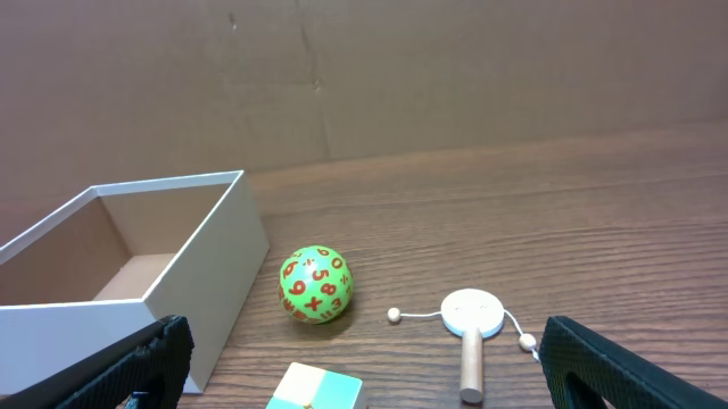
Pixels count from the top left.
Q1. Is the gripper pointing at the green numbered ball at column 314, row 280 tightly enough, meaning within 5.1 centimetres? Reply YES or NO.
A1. NO.

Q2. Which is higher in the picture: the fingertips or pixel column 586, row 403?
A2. The fingertips are higher in the picture.

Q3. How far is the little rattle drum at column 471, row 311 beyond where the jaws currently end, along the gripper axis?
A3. It's 6.6 inches.

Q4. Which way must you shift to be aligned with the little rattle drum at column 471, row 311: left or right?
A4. Right for the little rattle drum at column 471, row 311.

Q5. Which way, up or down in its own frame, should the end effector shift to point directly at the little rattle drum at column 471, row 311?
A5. It's down in the gripper's frame.

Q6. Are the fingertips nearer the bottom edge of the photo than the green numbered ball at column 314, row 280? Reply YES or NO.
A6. YES.

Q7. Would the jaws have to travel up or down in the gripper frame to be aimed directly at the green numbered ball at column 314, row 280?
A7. Shift down.

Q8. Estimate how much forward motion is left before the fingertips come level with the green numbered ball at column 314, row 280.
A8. 6.8 inches.

